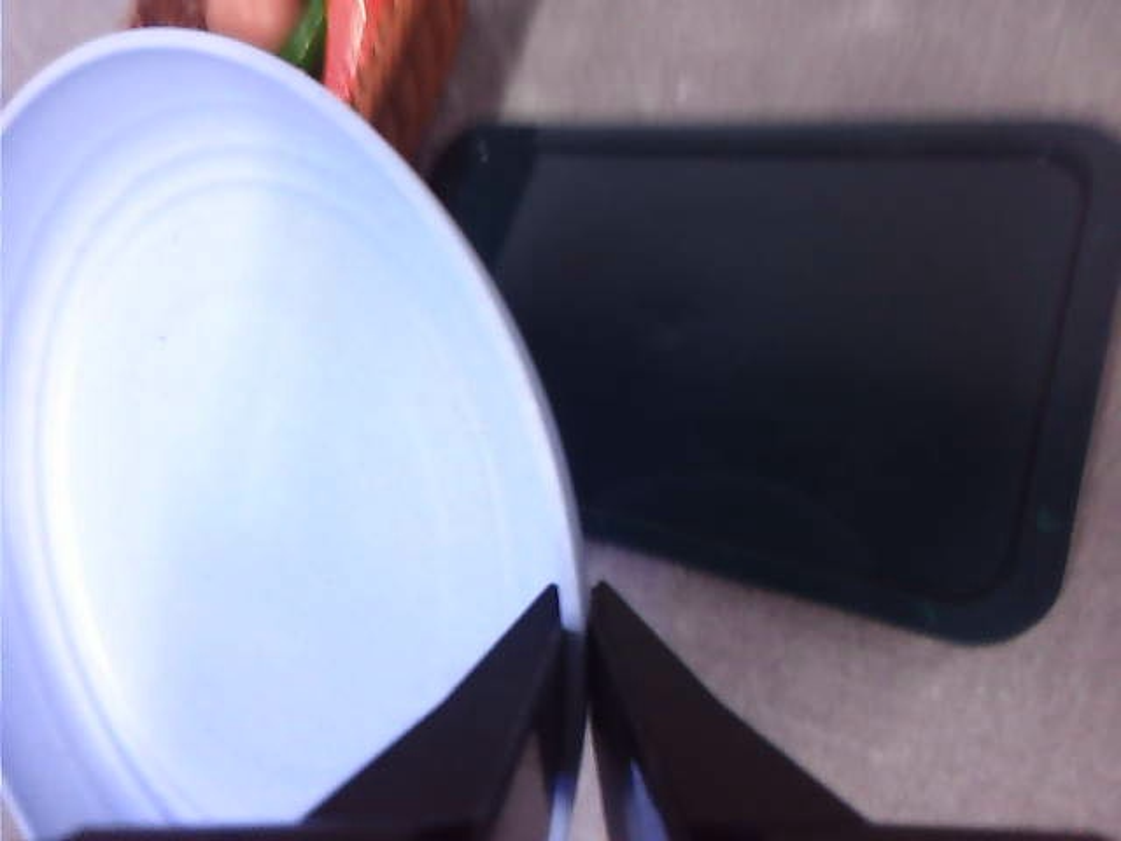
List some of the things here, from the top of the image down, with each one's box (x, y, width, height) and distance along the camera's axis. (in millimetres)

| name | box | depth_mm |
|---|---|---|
| green vegetable | [278, 0, 48, 79] | 387 |
| brown wicker basket | [133, 0, 333, 158] | 341 |
| red chili pepper | [322, 0, 63, 103] | 329 |
| black tray | [434, 124, 687, 517] | 259 |

